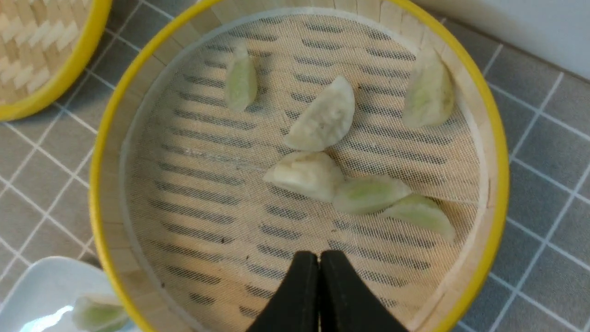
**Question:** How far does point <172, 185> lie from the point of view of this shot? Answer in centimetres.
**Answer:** ~30.6 centimetres

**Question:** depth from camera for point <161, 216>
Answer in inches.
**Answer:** ~11.8 inches

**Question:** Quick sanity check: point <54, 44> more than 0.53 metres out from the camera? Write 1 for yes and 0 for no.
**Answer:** 0

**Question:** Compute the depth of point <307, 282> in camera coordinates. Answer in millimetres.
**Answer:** ~94 millimetres

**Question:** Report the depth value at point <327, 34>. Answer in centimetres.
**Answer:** ~30.3 centimetres

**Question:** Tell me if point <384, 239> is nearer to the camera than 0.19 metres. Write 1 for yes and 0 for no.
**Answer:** 0

